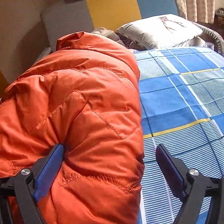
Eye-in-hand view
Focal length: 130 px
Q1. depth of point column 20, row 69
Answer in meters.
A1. 1.259

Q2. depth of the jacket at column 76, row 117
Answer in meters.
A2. 0.120

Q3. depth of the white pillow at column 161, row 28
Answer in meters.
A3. 0.594

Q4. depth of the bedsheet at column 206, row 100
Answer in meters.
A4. 0.240

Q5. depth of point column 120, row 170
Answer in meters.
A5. 0.097

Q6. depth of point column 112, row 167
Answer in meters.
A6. 0.097

